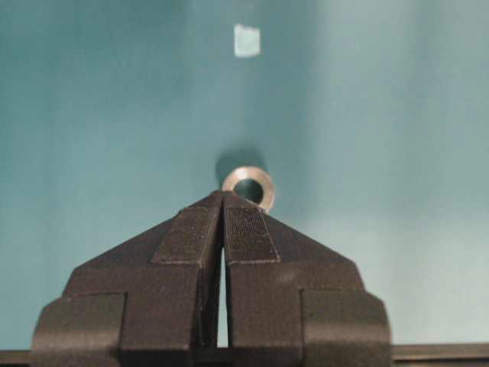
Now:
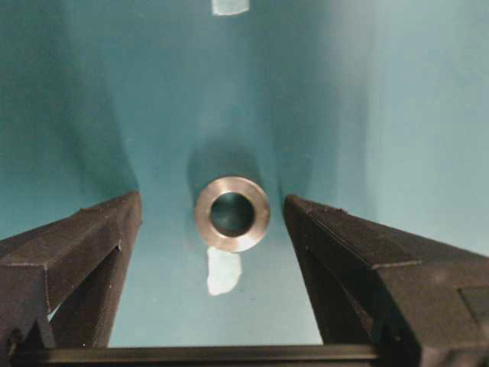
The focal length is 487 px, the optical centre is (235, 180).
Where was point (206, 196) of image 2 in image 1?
[230, 180]
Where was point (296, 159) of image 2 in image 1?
[292, 155]
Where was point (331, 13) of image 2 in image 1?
[317, 55]
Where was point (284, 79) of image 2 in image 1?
[284, 100]
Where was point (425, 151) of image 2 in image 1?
[383, 151]
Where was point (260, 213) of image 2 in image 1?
[267, 192]
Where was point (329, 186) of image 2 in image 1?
[315, 175]
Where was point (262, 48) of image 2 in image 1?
[269, 79]
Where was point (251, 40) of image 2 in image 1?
[261, 73]
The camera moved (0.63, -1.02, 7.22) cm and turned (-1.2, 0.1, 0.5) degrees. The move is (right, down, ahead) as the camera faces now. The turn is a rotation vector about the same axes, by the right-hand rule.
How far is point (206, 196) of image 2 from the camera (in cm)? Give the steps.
Same point in image 1: (230, 180)
Lens distortion: small
With the camera's turn undone = (230, 180) rotated by (1.2, -0.1, -0.5) degrees = (229, 170)
Parallax in y = 170 - 196 = -26 px
Pixels from centre = 170 - 180 = -10 px
Depth = (focal length * move down - pixels from centre * move ahead) / parallax = (487 * (-1.02) - (-10) * 7.22) / (-26) = (-496.74 - (-72.2)) / (-26) = -424.54 / (-26) = 16.3 cm
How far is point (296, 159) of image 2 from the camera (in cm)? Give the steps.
Same point in image 1: (292, 155)
Lens distortion: small
With the camera's turn undone = (292, 155) rotated by (1.2, -0.1, -0.5) degrees = (291, 144)
Parallax in y = 144 - 159 = -15 px
Pixels from centre = 144 - 180 = -36 px
Depth = (focal length * move down - pixels from centre * move ahead) / parallax = (487 * (-1.02) - (-36) * 7.22) / (-15) = (-496.74 - (-259.92)) / (-15) = -236.82 / (-15) = 15.8 cm
